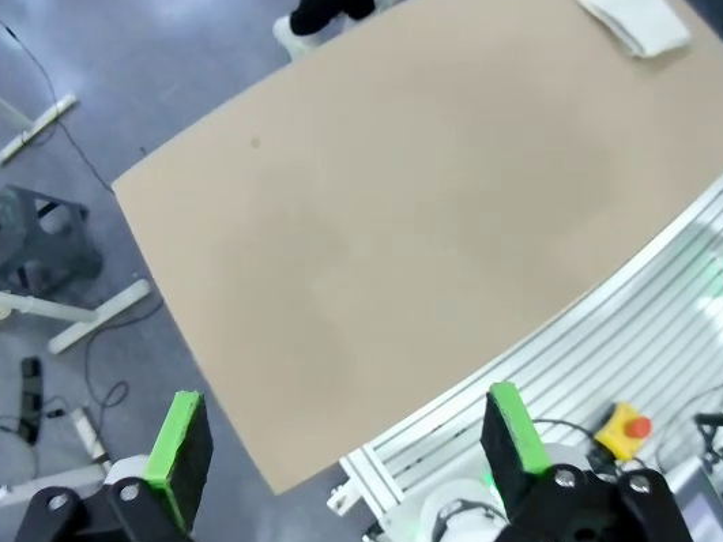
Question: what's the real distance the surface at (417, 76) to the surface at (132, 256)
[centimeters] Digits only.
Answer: 135.8

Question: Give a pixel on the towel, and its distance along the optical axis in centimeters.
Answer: (632, 11), 76.0 cm

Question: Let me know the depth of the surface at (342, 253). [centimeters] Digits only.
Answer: 74.1

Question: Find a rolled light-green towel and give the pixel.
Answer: not in view

